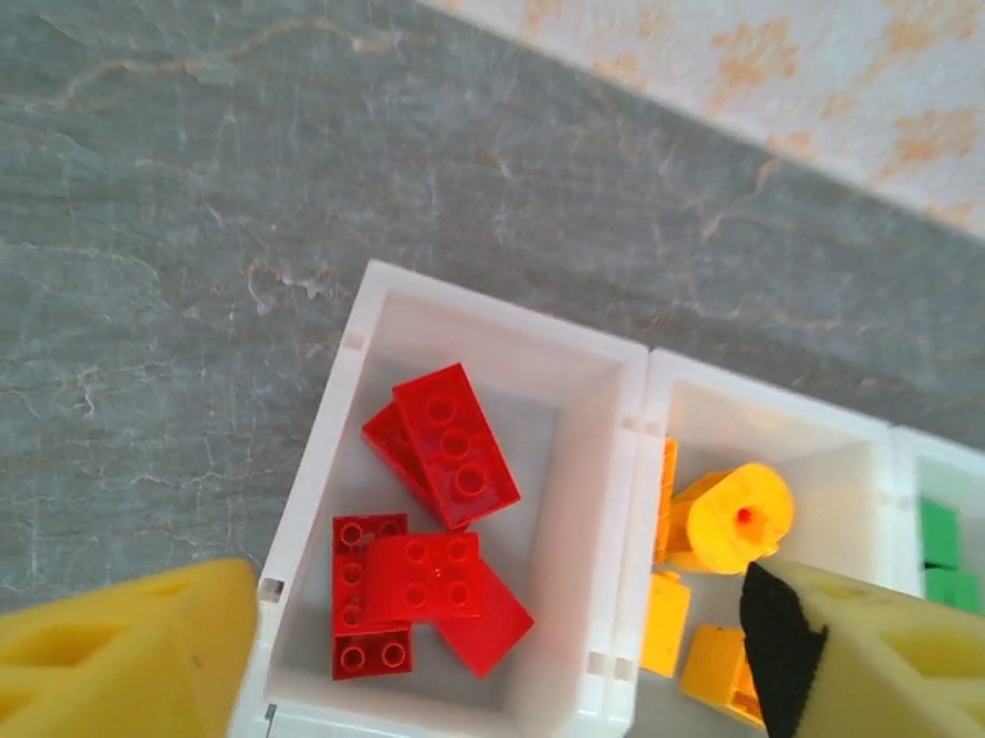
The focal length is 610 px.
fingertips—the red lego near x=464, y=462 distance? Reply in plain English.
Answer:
The fingertips are 6 inches from the red lego near x=464, y=462.
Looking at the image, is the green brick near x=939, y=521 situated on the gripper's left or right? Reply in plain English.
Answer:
It's right for the green brick near x=939, y=521.
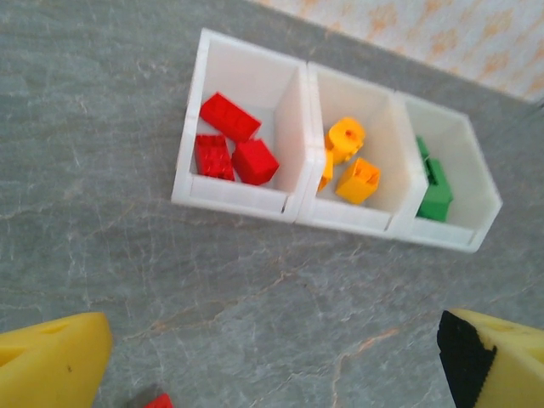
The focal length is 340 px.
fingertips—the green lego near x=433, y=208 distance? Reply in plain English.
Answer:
The fingertips are 14 inches from the green lego near x=433, y=208.
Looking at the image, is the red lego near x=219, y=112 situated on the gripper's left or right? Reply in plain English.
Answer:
It's left for the red lego near x=219, y=112.
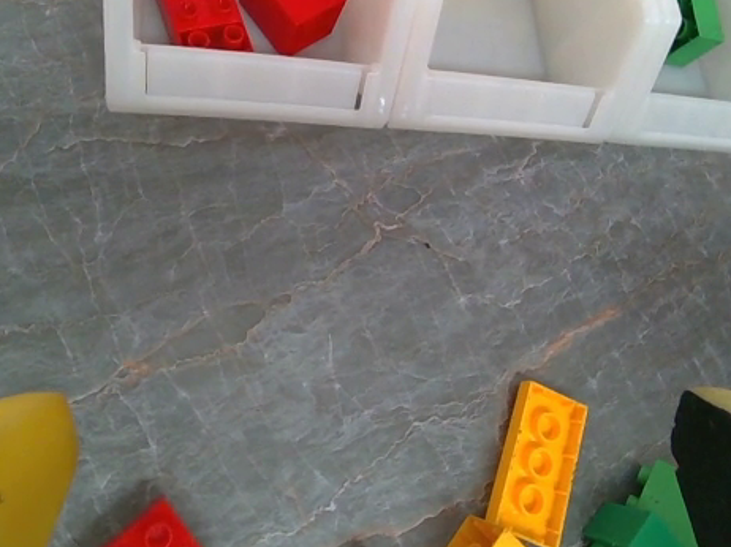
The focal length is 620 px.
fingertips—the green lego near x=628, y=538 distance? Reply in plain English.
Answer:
The fingertips are 9 inches from the green lego near x=628, y=538.
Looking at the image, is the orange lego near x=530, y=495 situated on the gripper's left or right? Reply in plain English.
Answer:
It's right for the orange lego near x=530, y=495.
